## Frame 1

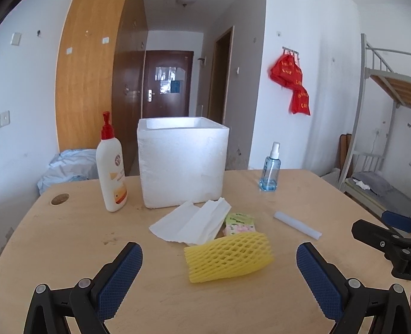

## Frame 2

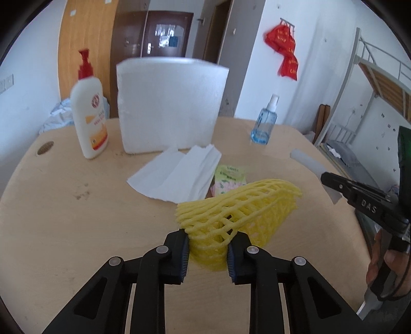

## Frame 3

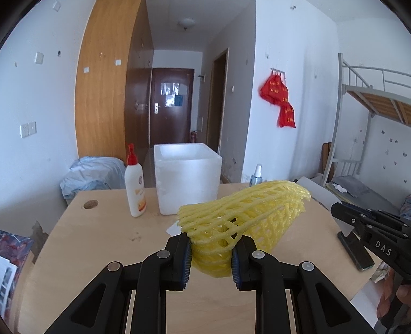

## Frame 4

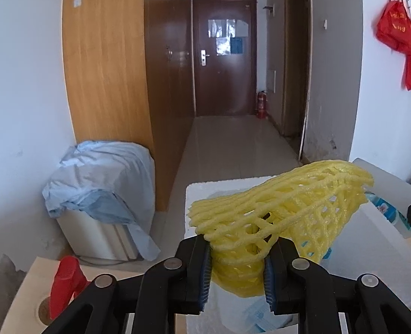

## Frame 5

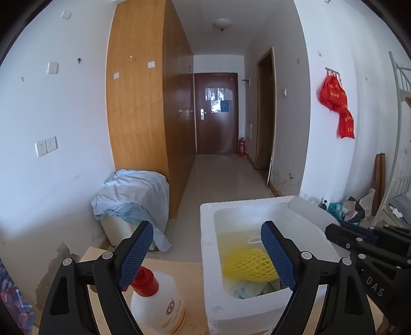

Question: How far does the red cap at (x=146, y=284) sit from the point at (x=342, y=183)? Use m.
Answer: 1.99m

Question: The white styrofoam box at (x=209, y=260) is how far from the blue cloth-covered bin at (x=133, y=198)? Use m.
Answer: 1.02m

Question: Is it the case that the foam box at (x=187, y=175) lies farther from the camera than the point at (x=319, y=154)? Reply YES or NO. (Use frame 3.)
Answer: NO

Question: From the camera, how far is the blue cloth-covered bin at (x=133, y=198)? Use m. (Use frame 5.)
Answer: 1.03m

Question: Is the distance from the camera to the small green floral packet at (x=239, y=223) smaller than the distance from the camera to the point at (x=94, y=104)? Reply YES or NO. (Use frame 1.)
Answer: YES

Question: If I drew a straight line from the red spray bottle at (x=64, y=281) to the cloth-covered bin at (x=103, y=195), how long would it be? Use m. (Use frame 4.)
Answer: 1.00m

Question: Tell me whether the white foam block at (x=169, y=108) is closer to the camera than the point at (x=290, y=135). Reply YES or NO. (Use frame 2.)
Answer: YES

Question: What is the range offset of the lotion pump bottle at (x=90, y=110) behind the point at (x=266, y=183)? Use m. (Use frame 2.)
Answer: 0.07m

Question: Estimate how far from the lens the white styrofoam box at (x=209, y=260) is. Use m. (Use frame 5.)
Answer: 0.15m

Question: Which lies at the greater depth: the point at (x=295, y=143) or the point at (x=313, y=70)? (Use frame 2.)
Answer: the point at (x=313, y=70)

